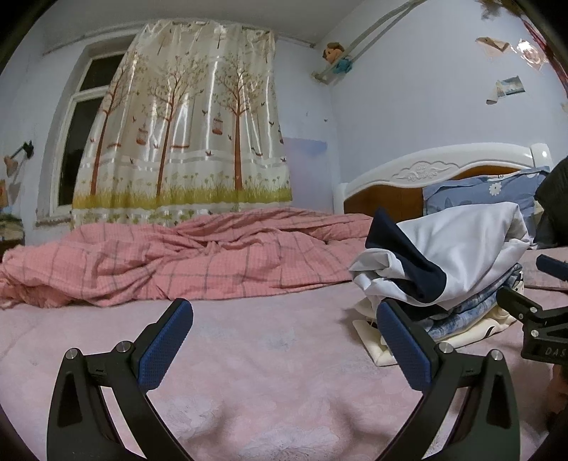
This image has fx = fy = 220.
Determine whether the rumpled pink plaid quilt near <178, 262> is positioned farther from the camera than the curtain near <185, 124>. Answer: Nope.
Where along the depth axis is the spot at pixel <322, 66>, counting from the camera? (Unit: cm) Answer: 158 cm or so.
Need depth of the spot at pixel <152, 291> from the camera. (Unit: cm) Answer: It's roughly 53 cm from the lens.
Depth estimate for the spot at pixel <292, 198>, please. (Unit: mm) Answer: I'd say 1425 mm.
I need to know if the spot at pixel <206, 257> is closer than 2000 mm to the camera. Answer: Yep.
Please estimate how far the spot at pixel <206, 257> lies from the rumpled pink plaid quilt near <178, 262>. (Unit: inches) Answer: The distance is about 4 in.
